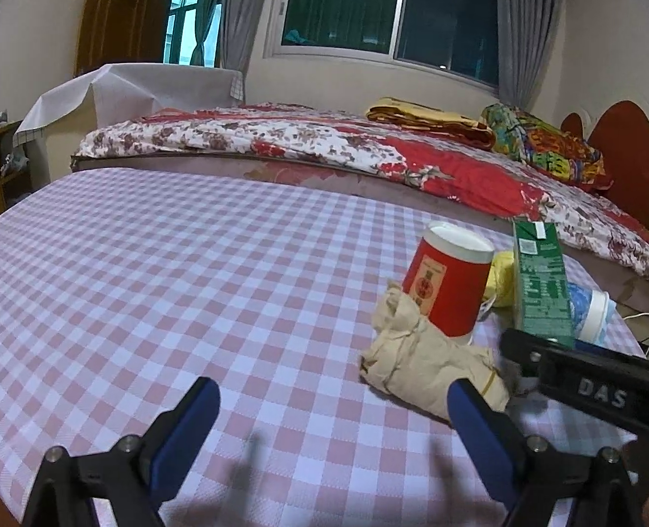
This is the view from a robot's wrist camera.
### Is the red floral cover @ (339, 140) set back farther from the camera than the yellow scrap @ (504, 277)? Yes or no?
Yes.

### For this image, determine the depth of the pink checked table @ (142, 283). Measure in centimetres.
23.8

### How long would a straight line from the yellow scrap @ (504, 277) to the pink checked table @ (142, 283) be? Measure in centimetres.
33.3

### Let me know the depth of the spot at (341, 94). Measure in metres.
1.833

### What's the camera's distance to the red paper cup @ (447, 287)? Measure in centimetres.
18.5

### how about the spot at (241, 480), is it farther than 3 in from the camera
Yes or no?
Yes.

